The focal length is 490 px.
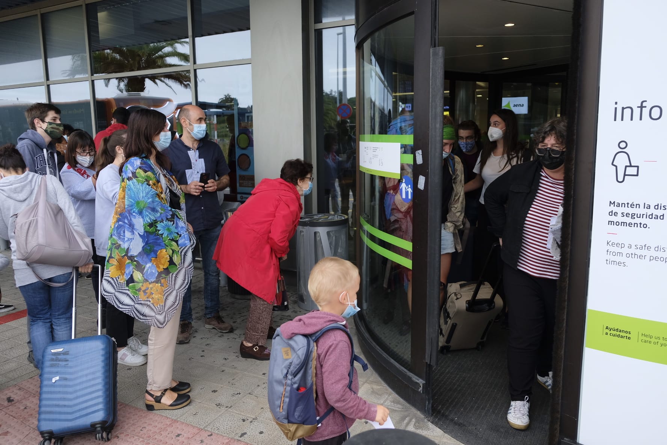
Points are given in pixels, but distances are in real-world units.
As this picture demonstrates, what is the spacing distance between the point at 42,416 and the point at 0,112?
8756 millimetres

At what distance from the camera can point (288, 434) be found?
1.91m

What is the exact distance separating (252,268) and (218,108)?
3521mm

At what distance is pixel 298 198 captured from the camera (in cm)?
404

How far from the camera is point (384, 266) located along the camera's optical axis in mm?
3641

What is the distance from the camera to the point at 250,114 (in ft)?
20.9

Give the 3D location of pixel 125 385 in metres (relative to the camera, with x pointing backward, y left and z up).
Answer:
(-3.66, 1.55, -1.21)

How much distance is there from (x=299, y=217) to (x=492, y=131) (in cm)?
188

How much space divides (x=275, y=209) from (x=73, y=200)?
82.0 inches

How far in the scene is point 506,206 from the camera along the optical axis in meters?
3.19

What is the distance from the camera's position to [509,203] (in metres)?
3.01

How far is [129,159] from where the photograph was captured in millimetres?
3035

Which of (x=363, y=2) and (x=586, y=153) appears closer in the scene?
(x=586, y=153)

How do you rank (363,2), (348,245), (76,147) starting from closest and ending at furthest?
1. (363,2)
2. (76,147)
3. (348,245)

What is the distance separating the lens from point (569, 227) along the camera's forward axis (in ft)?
7.20

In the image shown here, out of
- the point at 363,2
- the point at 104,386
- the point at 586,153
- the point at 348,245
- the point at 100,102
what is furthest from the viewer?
the point at 100,102

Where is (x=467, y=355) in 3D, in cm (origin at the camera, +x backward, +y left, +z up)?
(-403, -110, -109)

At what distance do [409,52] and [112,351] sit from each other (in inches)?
101

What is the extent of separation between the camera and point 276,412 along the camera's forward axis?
1.90 metres

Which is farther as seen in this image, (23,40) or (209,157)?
(23,40)

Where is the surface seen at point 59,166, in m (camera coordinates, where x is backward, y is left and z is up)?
(-5.64, 3.15, 0.64)

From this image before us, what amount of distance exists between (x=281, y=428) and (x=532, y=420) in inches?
75.5

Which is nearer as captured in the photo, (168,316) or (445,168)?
(168,316)
